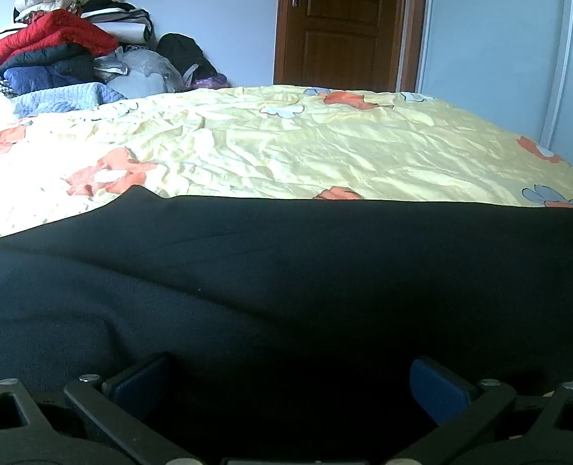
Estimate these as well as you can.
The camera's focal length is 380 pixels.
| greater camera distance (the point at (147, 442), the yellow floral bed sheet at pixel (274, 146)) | yellow floral bed sheet at pixel (274, 146) |
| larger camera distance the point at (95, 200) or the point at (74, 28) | point at (74, 28) |
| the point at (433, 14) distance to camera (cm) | 120.7 |
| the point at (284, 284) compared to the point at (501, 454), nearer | point at (501, 454) |
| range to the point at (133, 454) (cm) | 5.9 |
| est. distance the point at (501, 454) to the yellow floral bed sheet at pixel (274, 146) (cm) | 36.2 |
